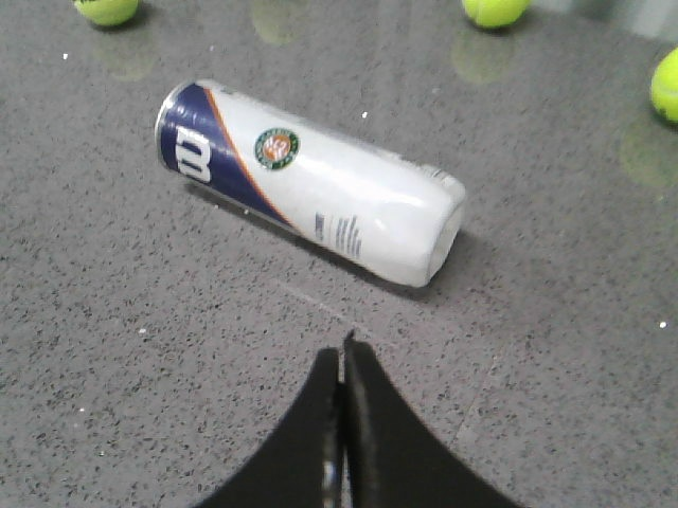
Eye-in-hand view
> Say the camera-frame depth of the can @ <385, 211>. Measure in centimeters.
~30.1 centimeters
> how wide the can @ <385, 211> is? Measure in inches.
~2.7 inches
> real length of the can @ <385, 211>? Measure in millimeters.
~214 millimeters
